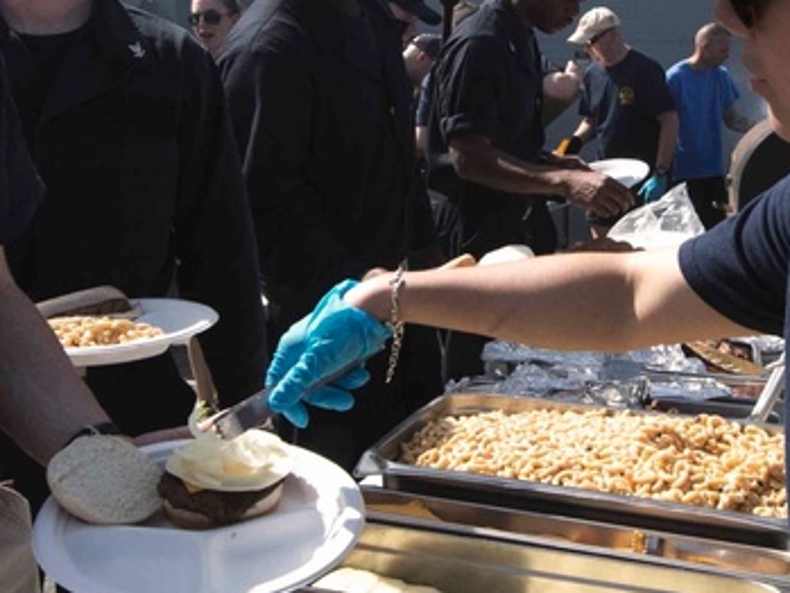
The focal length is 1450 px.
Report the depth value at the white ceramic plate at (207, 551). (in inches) 41.4 inches
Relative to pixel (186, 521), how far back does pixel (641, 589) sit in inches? 9.9 inches
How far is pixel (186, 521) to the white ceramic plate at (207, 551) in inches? 1.6 inches
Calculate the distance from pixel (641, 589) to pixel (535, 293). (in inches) 12.2 inches
